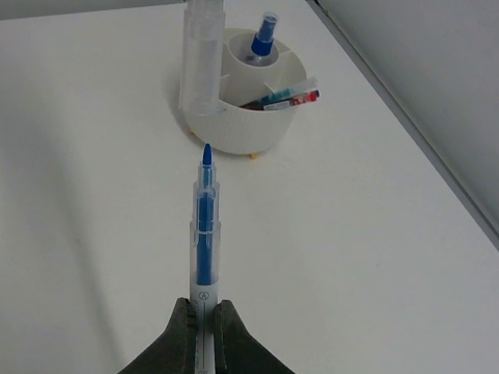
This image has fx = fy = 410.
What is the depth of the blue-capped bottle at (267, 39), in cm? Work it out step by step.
True span ≈ 5.2 cm
Edge pixels: (255, 66), (277, 20)
Apparent span = √((277 − 255)² + (66 − 20)²) = 51 px
Depth = focal length × true span / apparent span = 410 × 5.2 / 51 = 41.8 cm
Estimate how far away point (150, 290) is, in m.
0.431
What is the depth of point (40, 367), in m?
0.377
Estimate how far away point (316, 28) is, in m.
0.701
